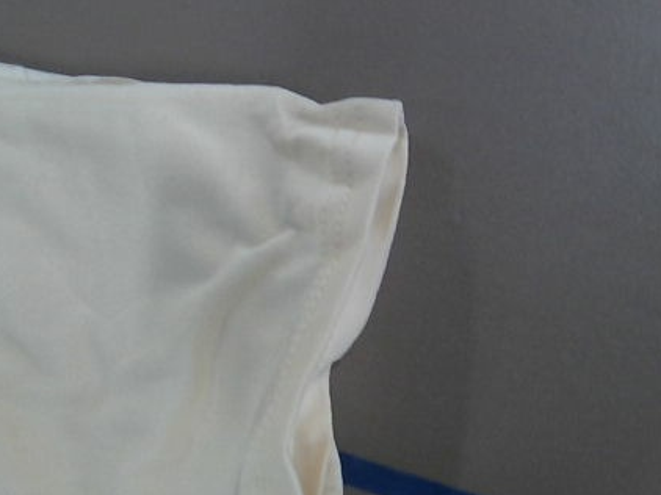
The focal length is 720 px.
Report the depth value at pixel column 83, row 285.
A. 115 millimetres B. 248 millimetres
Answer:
B. 248 millimetres
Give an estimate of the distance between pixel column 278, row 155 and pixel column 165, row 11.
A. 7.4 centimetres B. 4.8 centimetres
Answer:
A. 7.4 centimetres
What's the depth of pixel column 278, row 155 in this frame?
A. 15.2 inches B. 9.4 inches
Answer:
B. 9.4 inches
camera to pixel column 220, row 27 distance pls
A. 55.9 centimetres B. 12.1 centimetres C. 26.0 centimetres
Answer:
C. 26.0 centimetres
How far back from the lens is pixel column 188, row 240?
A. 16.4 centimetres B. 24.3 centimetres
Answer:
B. 24.3 centimetres
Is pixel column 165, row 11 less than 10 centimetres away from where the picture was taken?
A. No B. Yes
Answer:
A. No
